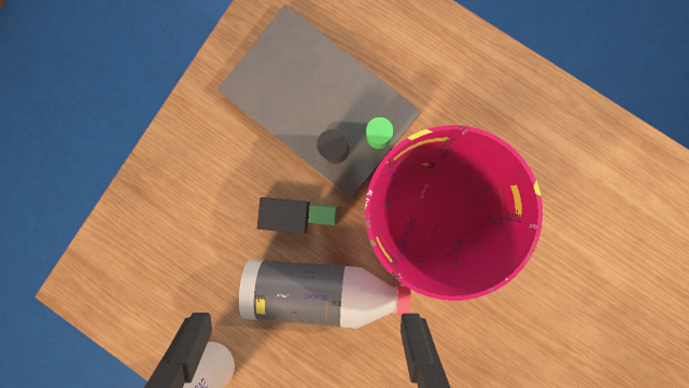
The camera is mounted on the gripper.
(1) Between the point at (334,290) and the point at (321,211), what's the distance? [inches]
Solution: 3 inches
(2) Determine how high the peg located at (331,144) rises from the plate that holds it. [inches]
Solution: 2 inches
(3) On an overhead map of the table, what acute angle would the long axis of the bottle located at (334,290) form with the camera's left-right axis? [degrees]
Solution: 4°
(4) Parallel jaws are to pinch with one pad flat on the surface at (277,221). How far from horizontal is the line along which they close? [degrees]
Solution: 90°
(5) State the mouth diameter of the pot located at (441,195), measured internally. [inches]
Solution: 5 inches
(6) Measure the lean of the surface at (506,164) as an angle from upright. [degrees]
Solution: 4°
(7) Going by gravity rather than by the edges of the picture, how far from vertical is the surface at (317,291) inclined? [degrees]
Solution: 73°
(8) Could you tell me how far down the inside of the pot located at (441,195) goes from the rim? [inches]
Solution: 5 inches
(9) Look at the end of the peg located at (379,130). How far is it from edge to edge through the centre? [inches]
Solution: 1 inch
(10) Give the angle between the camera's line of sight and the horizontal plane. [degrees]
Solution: 86°
